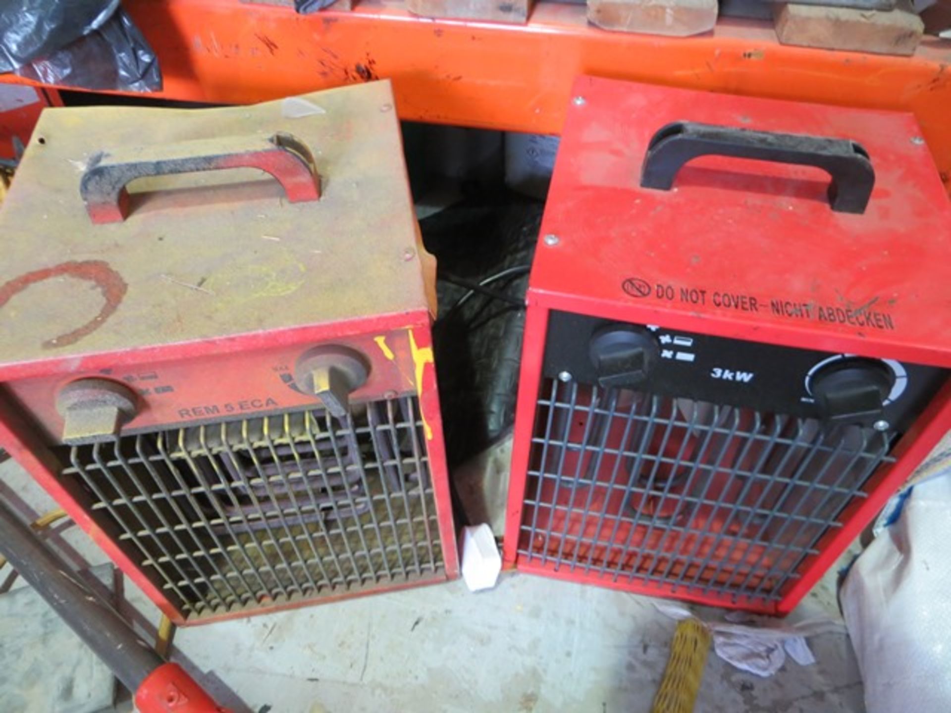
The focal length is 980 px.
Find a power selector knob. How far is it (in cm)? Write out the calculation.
Location: (852, 389)
Edges: (812, 395), (894, 382)
Size in the image = √((894 - 812)² + (395 - 382)²) = 83 px
Physical size ≈ 4.5 cm
Depth = focal length × physical size / size in the image = 980 × 4.5 / 83 = 53.1 cm
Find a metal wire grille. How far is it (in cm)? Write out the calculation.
Location: (269, 505)
Edges: (92, 508), (432, 502)
Size in the image = √((432 - 92)² + (508 - 502)²) = 340 px
Physical size ≈ 24.0 cm
Depth = focal length × physical size / size in the image = 980 × 24.0 / 340 = 69.2 cm
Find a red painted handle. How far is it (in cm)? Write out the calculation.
Location: (191, 160)
Edges: (81, 180), (313, 158)
Size in the image = √((313 - 81)² + (180 - 158)²) = 233 px
Physical size ≈ 13.4 cm
Depth = focal length × physical size / size in the image = 980 × 13.4 / 233 = 56.4 cm
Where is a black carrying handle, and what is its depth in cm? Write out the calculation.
Location: (763, 148)
Edges: (649, 144), (873, 171)
Size in the image = √((873 - 649)² + (171 - 144)²) = 226 px
Physical size ≈ 12.8 cm
Depth = focal length × physical size / size in the image = 980 × 12.8 / 226 = 55.5 cm
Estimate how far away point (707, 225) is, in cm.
56.7
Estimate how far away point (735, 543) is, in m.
0.703
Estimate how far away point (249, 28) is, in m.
0.700
